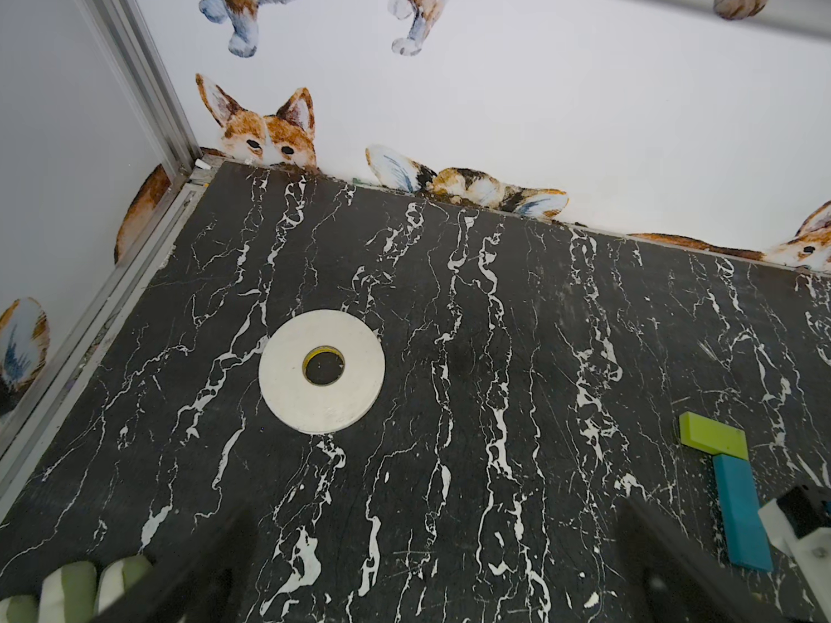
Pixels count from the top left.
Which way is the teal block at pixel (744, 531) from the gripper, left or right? Right
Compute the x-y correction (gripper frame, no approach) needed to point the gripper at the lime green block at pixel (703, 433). Right by 27.2 cm; down by 19.2 cm
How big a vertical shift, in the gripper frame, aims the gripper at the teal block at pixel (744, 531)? Down by 23.1 cm
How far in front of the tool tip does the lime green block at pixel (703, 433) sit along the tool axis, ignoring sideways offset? 22.3 cm
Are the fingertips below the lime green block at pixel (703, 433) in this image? Yes
